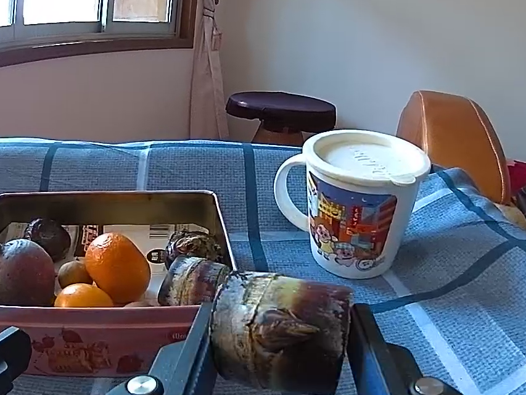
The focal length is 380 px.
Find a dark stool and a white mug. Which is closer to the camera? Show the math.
Dark stool: pixel (285, 117), depth ≈ 191.7 cm
White mug: pixel (364, 178), depth ≈ 24.7 cm
Comparison: 24.7 < 191.7
Answer: white mug
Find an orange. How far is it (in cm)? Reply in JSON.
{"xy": [118, 268], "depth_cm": 21.9}
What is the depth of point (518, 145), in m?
2.058
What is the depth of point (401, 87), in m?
2.189
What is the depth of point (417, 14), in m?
1.973
